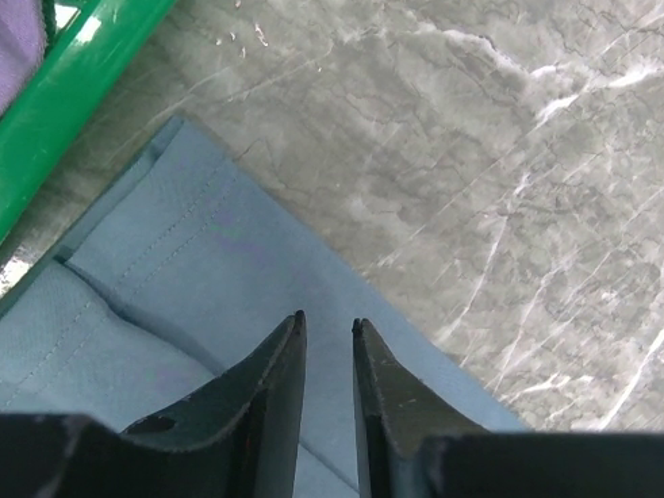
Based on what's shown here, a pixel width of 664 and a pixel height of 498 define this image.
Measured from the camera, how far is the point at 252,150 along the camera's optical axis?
7.10 inches

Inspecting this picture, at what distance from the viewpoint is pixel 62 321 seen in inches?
6.62

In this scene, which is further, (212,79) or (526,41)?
(526,41)

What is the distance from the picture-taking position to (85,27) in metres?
0.103

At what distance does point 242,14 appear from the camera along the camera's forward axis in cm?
16.9

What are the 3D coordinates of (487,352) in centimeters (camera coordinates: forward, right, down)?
(23.5, 7.0, 4.7)

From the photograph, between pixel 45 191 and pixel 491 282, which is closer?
pixel 45 191

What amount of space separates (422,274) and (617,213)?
0.101m

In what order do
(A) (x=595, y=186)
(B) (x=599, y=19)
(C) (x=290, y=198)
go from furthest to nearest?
(A) (x=595, y=186) > (B) (x=599, y=19) > (C) (x=290, y=198)

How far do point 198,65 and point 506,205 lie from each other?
0.131m

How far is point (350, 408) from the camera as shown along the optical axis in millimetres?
219

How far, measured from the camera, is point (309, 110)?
183 mm

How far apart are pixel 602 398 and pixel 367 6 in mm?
224

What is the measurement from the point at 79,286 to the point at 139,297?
1.9 centimetres

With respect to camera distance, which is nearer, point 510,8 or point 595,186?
point 510,8

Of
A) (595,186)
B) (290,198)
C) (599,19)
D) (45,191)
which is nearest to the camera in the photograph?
(45,191)

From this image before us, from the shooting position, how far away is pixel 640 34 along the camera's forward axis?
21.8cm

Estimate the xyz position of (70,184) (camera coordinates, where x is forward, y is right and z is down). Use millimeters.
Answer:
(166, -80, -20)

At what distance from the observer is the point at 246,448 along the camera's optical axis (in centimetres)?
6.8

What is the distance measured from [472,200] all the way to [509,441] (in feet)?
0.618

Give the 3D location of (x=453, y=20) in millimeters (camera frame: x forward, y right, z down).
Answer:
(191, 44, -82)

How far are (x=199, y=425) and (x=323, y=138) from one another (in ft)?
0.427

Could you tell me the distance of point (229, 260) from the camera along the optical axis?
185mm
